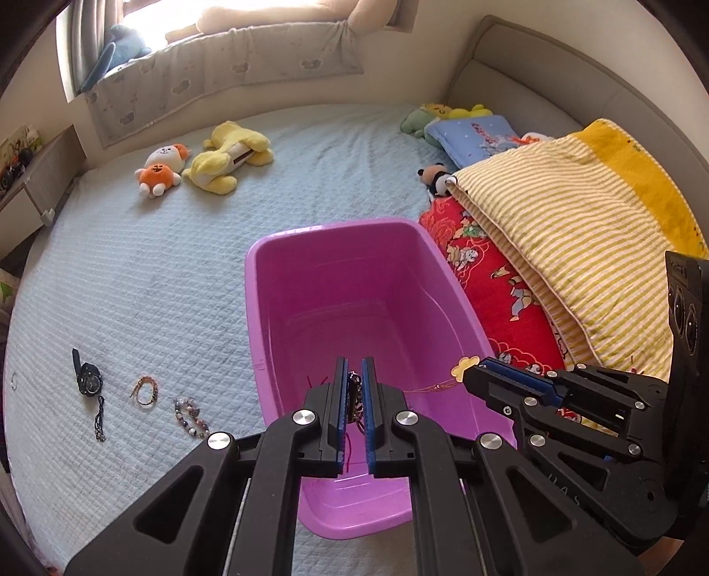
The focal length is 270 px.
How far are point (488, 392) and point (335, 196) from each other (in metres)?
0.620

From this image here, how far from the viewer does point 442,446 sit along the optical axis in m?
0.066

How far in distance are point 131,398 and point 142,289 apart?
0.236 m

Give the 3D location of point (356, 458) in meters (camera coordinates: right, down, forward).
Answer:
(0.002, 0.252, 0.369)

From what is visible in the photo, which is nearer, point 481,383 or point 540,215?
point 481,383

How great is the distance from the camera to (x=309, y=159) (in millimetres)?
730

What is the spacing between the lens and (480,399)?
0.979 feet

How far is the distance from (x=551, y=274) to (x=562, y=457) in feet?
0.806

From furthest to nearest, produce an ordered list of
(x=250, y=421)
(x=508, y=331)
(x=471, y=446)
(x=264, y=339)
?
1. (x=250, y=421)
2. (x=508, y=331)
3. (x=264, y=339)
4. (x=471, y=446)

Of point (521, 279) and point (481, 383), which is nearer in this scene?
point (481, 383)

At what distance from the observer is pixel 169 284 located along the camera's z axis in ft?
1.557

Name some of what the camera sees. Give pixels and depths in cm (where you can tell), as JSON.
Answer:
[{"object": "beaded bracelet", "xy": [191, 418]}, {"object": "purple tub", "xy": [355, 284], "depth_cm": 46.2}, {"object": "orange woven bracelet", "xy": [146, 391]}, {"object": "pale quilted bedspread", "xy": [178, 265], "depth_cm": 50.0}, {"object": "black watch", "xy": [88, 380]}]

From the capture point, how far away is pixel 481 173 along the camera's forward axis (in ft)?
1.216

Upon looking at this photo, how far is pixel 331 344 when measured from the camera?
0.463 m

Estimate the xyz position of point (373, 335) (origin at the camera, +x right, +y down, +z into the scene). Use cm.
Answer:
(3.3, 7.0, 48.0)

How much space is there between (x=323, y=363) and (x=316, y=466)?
1.259 ft

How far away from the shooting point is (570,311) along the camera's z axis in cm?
22.5

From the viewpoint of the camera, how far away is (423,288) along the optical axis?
1.291 ft
